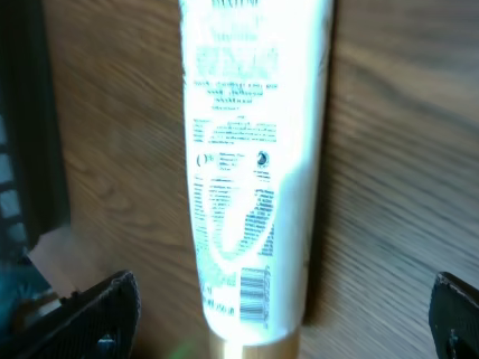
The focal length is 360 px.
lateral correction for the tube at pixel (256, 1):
left
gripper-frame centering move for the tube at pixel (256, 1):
left 1.0 cm, then up 6.8 cm
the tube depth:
13.9 cm
